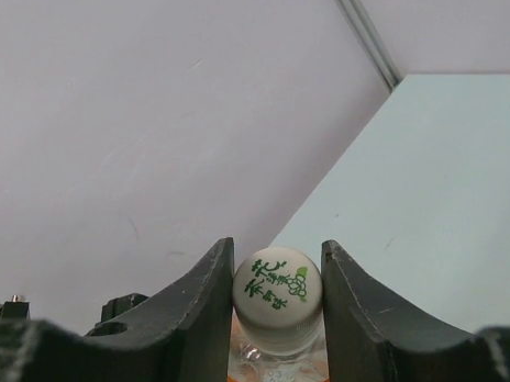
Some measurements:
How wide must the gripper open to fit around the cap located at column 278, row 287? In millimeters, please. 19 mm
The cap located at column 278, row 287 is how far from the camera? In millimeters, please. 127 mm
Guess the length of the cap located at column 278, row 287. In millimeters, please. 33 mm
